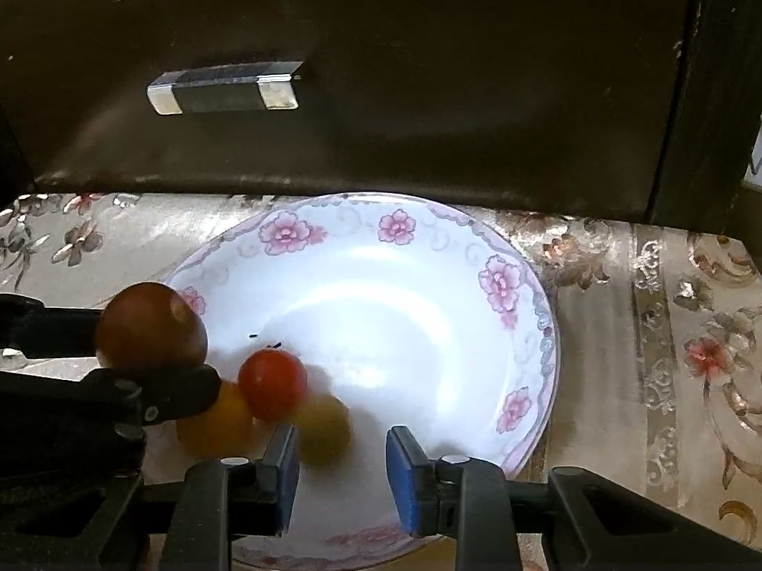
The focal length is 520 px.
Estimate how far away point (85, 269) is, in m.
0.31
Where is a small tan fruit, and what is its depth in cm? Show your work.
Pixel: (323, 427)
Opposite edges: (316, 394), (331, 467)
Size in pixels = sqrt((331 - 316)^2 + (467 - 394)^2) = 75 px
True size: about 3.0 cm
Distance = focal length * true size / size in pixels = 520 * 3.0 / 75 = 20.8 cm
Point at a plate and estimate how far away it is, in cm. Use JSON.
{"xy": [495, 273], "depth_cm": 21.5}
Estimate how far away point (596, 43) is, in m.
0.18
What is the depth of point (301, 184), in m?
0.30
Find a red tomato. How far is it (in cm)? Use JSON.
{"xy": [272, 385], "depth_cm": 19.4}
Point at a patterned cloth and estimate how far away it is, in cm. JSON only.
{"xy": [691, 336], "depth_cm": 20.3}
